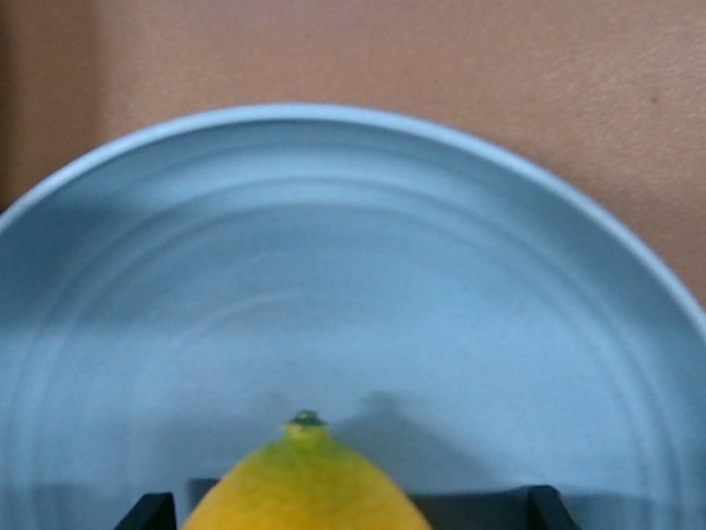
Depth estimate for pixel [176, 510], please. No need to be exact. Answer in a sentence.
Pixel [176, 510] is at a depth of 0.15 m.
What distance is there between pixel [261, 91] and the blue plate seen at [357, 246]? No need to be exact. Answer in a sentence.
distance from pixel [261, 91] to the blue plate seen at [357, 246] is roughly 0.04 m
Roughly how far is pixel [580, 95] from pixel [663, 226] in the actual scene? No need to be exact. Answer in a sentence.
Going straight from pixel [580, 95] to pixel [663, 226] covers 0.03 m.
